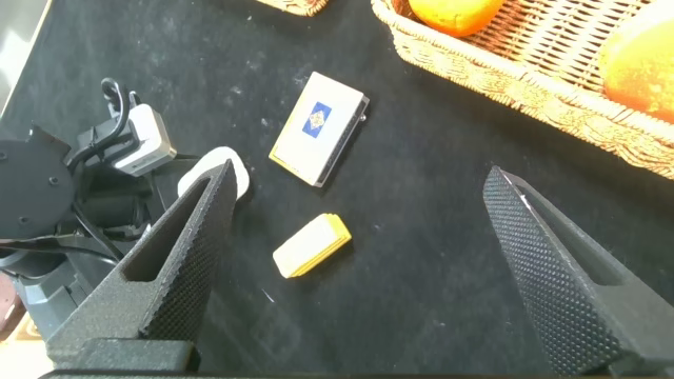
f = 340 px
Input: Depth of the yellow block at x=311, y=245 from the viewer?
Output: 30.3 cm.
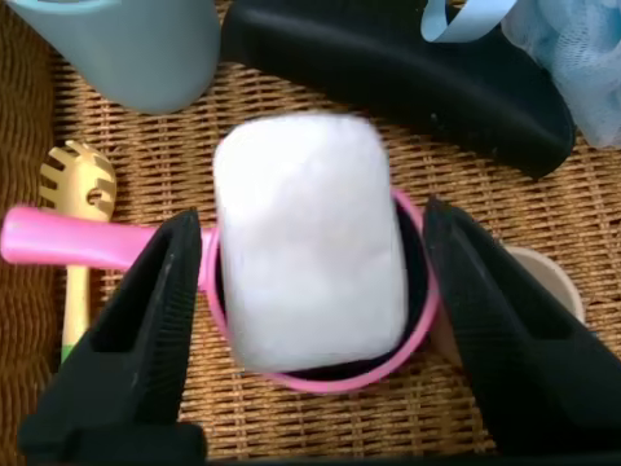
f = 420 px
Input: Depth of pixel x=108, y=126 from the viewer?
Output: 22.6 cm.
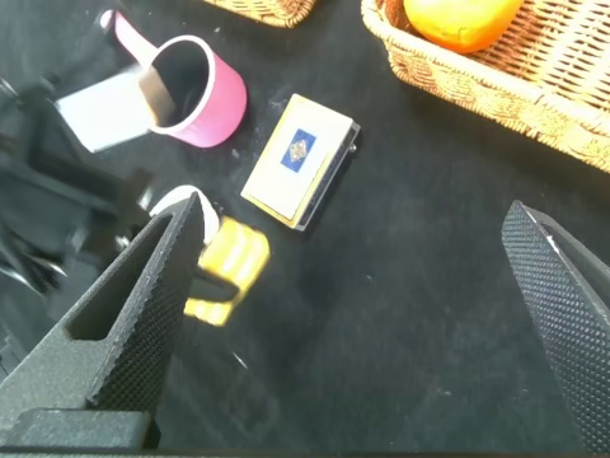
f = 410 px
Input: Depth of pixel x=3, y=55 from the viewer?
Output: 59.9 cm.
